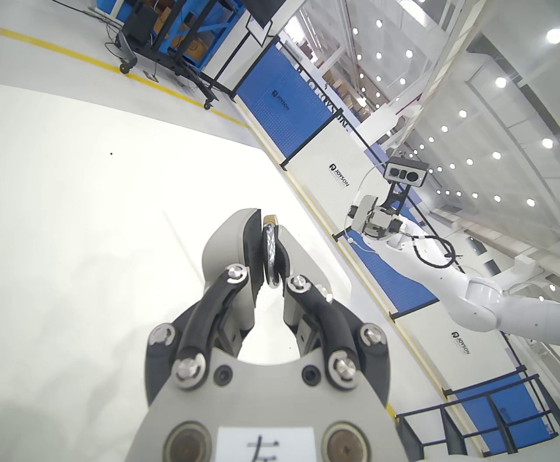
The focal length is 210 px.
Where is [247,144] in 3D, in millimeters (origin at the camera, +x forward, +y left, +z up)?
(2831, 334, 1185)

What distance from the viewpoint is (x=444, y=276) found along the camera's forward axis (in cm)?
45.9

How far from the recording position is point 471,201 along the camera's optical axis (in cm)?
519.6

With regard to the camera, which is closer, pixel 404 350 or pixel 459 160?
pixel 404 350

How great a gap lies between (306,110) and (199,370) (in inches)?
139.35

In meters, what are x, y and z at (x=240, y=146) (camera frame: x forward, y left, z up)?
(0.631, 0.094, 0.257)

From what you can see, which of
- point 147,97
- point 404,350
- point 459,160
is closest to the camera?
point 147,97

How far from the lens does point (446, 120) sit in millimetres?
4576

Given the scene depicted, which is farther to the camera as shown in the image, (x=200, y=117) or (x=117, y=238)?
(x=200, y=117)

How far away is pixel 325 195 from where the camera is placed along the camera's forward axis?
327.6 centimetres

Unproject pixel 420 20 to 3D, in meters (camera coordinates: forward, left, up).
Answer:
(3.503, -2.819, 3.985)

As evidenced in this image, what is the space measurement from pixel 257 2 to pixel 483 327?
2948mm

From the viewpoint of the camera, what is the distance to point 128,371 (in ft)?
0.55

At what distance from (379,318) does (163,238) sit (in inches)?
136.03

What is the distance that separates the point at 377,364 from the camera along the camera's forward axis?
64mm

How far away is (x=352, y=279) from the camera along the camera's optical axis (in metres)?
3.04

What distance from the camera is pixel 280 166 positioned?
340.9cm

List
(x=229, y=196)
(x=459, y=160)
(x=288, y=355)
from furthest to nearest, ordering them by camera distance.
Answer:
(x=459, y=160), (x=229, y=196), (x=288, y=355)

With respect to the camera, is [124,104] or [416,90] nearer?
[124,104]

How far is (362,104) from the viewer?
5.52 meters

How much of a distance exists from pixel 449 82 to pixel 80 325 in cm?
630.5

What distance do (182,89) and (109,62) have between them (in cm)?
80.1

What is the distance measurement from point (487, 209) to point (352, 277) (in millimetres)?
4906
